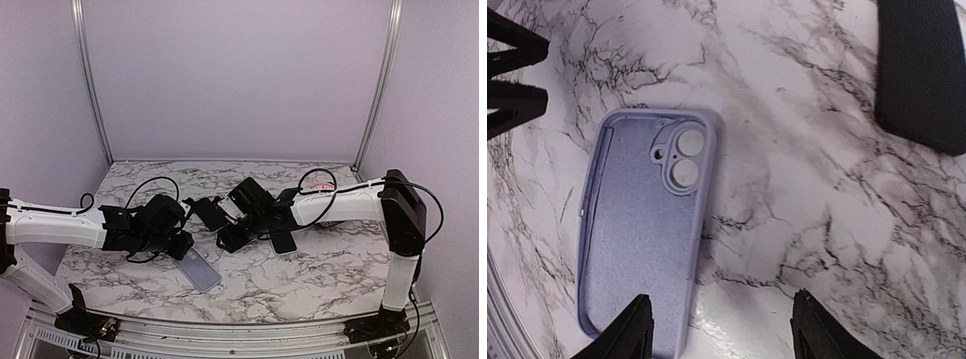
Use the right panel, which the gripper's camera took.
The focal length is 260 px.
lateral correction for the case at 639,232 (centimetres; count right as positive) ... -4.8
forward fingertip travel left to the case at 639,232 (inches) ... 2.2
